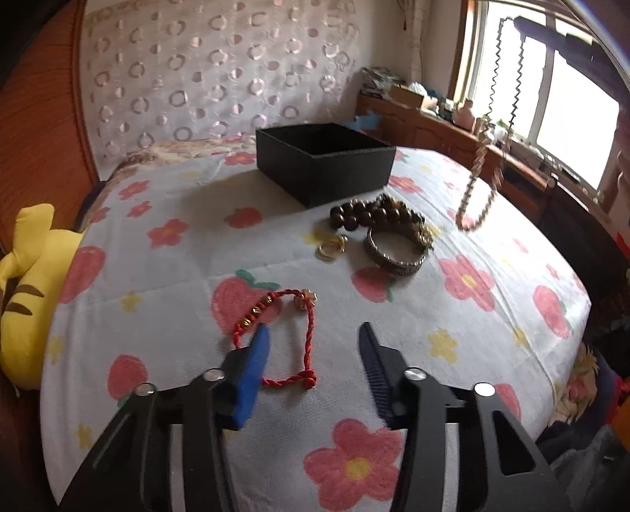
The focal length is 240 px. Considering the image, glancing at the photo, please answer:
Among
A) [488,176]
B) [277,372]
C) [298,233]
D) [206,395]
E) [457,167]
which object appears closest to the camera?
[206,395]

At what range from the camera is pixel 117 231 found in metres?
0.200

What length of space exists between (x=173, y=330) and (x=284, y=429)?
0.094m

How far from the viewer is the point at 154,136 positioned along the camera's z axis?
144.1 cm

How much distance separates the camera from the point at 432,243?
0.225 metres

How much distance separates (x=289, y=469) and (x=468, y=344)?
14.6 cm

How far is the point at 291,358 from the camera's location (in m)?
0.135

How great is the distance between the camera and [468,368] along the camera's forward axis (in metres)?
0.133

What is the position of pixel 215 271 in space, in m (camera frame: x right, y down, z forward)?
(-0.076, 0.003, 0.175)

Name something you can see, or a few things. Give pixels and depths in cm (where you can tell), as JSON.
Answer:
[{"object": "yellow plush toy", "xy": [20, 292]}, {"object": "gold ring", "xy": [332, 247]}, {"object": "red cord bracelet", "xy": [293, 335]}, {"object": "silver bangle", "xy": [396, 252]}, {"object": "wooden sideboard", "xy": [492, 158], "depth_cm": 99.0}, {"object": "open black box", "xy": [327, 158], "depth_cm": 20.8}]

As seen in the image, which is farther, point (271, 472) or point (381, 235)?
point (381, 235)

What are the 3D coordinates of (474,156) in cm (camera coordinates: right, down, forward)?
(95.9, -66.8, 110.9)

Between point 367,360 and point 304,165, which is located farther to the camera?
point 304,165

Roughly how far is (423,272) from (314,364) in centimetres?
12.3

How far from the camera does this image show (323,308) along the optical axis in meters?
0.162

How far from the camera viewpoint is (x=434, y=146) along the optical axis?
1360mm

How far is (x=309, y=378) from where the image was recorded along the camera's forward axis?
0.122 meters

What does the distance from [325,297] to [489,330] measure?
14.0 cm
